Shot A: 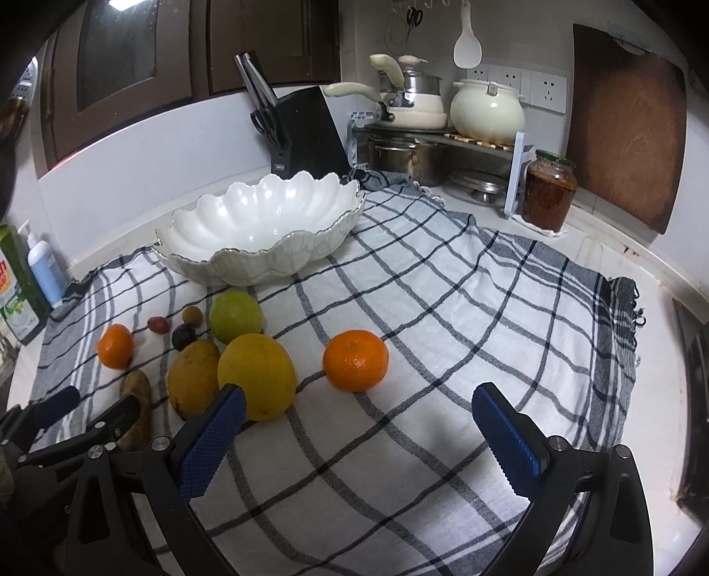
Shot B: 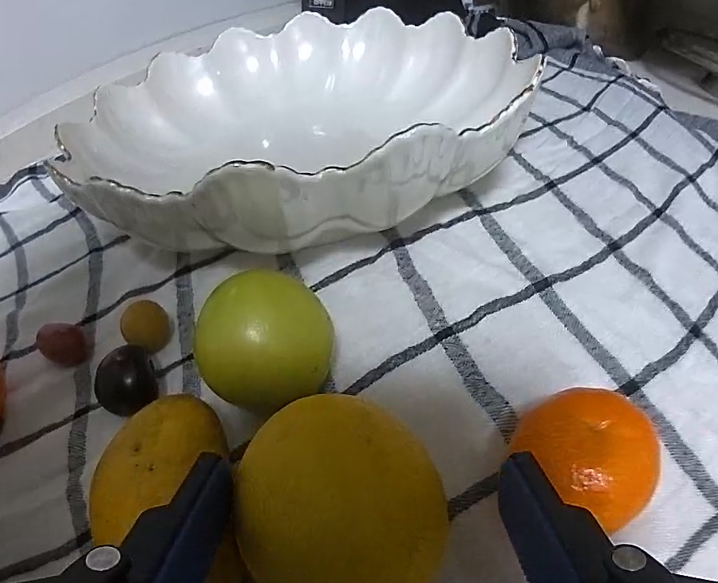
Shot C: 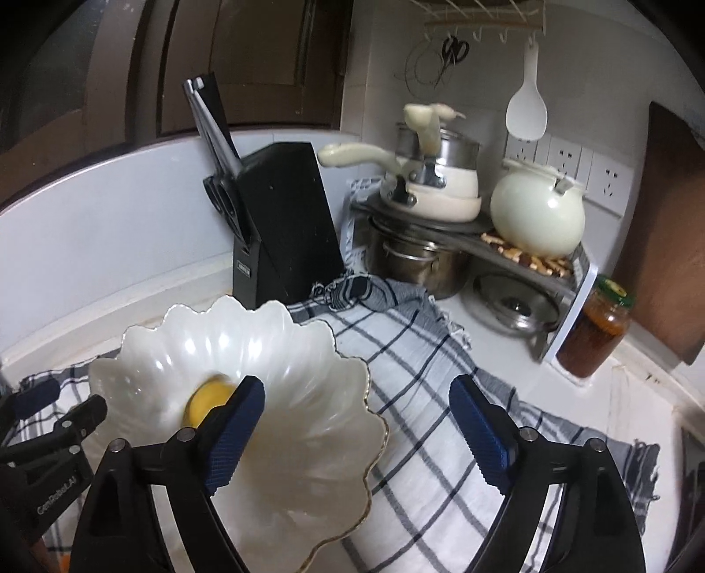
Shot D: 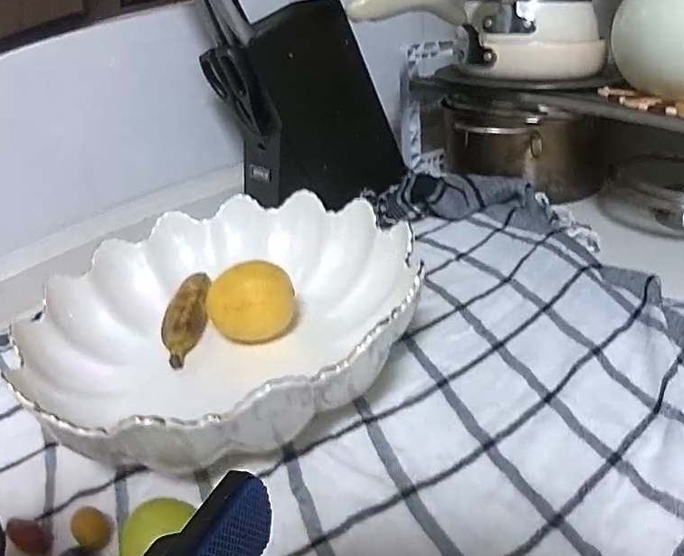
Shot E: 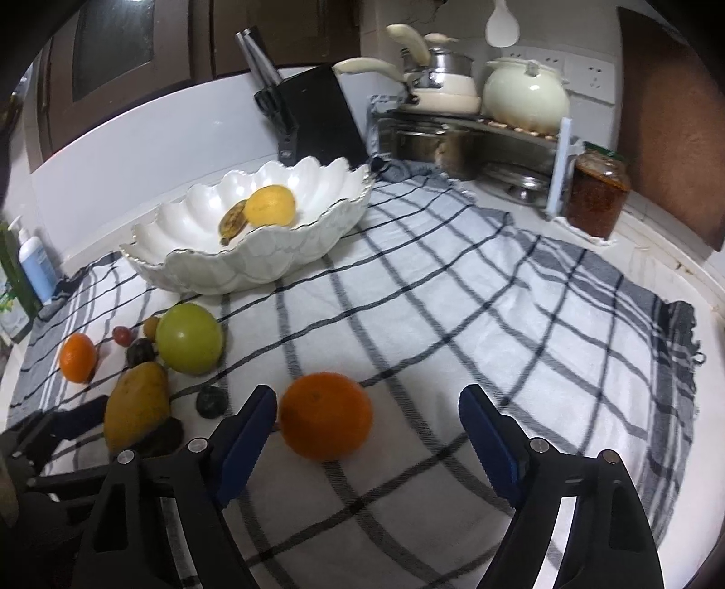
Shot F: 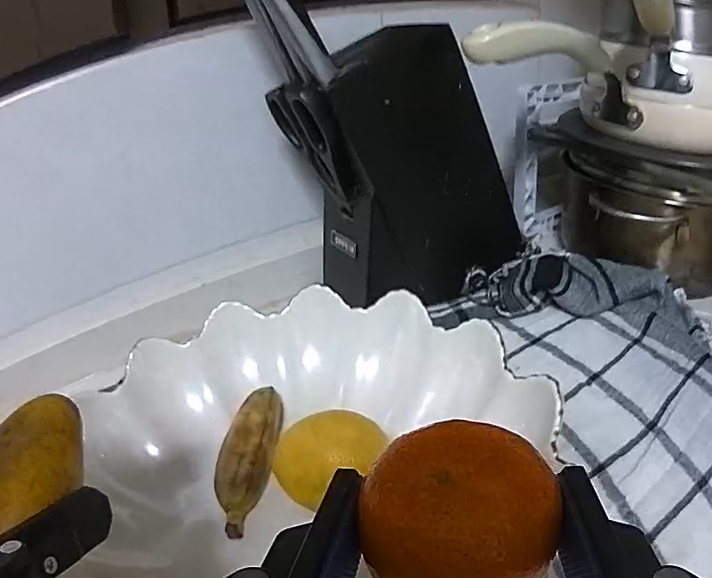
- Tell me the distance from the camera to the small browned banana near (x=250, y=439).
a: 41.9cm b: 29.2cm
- b
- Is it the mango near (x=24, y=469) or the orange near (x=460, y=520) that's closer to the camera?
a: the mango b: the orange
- b
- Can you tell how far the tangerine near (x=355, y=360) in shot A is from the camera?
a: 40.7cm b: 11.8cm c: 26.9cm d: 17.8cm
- d
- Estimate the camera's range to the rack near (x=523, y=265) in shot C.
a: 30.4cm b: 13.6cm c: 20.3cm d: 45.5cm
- a
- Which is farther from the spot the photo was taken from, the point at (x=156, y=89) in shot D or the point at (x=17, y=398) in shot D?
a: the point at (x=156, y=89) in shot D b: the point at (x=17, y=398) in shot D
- a
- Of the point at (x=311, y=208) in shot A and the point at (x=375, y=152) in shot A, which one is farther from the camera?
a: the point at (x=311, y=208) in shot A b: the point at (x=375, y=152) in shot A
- b
